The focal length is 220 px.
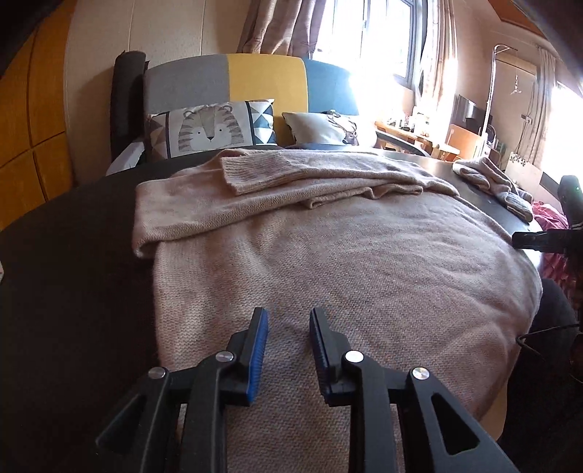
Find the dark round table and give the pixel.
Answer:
(73, 255)

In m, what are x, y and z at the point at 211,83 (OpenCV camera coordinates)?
(-0.315, -0.722, 0.704)

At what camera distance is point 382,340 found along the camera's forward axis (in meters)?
0.116

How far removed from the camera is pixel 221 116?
0.709 meters

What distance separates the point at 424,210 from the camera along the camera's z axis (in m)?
0.246

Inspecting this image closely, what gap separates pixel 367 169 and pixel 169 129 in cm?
73.6

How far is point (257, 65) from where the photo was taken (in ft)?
2.419

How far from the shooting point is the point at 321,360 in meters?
0.080

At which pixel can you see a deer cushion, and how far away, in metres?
(328,127), 0.853 metres

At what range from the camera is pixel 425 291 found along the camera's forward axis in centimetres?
14.4

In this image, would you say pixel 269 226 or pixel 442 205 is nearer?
pixel 269 226

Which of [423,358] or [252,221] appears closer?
[423,358]

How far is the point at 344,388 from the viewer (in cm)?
6.5

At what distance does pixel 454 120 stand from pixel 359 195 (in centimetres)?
272.6

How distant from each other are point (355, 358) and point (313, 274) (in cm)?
8.6

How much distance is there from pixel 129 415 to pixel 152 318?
0.100m

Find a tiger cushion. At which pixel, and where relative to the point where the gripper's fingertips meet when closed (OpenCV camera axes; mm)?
(210, 129), offset (-284, -499, 574)

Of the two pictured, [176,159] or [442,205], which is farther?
[176,159]

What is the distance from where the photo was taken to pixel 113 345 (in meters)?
0.111

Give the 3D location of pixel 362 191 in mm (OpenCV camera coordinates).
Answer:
(91, -76, 249)

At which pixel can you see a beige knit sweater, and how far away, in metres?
(346, 262), 0.165 metres
